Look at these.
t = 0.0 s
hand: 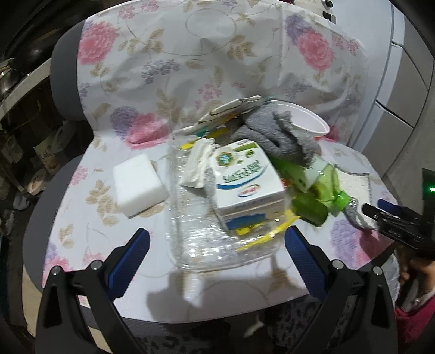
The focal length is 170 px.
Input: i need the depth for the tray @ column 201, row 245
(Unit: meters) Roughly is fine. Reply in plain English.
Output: Judging by eye, the tray @ column 201, row 245 is 0.19 meters from the camera.
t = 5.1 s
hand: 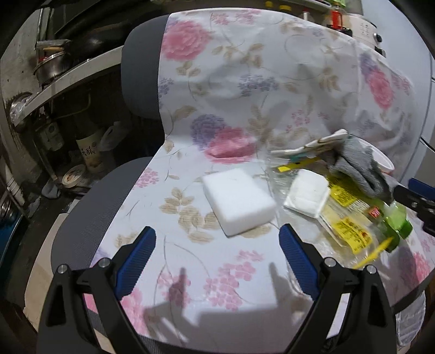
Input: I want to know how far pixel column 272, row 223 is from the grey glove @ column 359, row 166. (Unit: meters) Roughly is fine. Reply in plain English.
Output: Measured point to point, pixel column 272, row 223 and the grey glove @ column 359, row 166 are 0.16 meters apart.
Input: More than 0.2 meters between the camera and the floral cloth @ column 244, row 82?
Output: yes
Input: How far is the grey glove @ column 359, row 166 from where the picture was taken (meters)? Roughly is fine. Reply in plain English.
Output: The range from the camera to the grey glove @ column 359, row 166 is 0.18 meters.
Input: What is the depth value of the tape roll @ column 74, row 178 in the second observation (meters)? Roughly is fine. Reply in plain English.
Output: The photo places the tape roll @ column 74, row 178 in the second observation at a depth of 0.82 meters.
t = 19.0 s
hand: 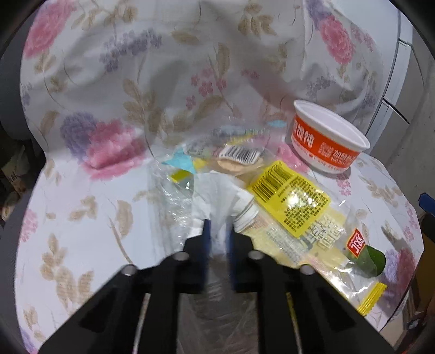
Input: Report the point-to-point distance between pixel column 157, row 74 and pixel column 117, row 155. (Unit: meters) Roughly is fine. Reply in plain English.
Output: A string stretched from pixel column 157, row 74 to pixel column 117, row 155 would measure 0.12 meters.
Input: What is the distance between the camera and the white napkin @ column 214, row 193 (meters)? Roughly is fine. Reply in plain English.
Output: The camera depth at the white napkin @ column 214, row 193 is 0.12 meters.
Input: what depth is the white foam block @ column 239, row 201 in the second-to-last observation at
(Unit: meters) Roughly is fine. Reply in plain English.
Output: The white foam block @ column 239, row 201 in the second-to-last observation has a depth from the camera of 0.21 meters.
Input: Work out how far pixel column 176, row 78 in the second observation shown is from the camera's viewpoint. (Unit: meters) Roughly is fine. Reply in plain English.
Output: Seen from the camera, pixel column 176, row 78 in the second observation shown lies at a depth of 0.28 meters.
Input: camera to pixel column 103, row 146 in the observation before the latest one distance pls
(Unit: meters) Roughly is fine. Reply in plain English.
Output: The camera is separated from pixel column 103, row 146 in the observation before the latest one by 0.67 meters.
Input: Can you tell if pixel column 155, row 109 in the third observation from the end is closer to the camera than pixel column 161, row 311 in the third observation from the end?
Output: no
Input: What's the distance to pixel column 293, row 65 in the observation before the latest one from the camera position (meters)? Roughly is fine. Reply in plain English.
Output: Pixel column 293, row 65 in the observation before the latest one appears at a camera distance of 0.24 meters.
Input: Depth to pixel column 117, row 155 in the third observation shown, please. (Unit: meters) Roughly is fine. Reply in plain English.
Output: The z-distance from the camera to pixel column 117, row 155 in the third observation shown is 0.21 meters.
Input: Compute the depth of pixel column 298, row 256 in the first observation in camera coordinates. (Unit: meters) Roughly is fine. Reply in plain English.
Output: The distance from the camera to pixel column 298, row 256 in the first observation is 0.09 meters.
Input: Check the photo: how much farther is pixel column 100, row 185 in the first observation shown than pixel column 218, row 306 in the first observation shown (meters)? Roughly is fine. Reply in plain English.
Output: Taking pixel column 218, row 306 in the first observation shown as the reference, pixel column 100, row 185 in the first observation shown is farther away by 0.11 meters.
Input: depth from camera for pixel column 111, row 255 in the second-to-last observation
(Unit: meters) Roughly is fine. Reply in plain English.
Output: The range from the camera to pixel column 111, row 255 in the second-to-last observation is 0.17 meters.
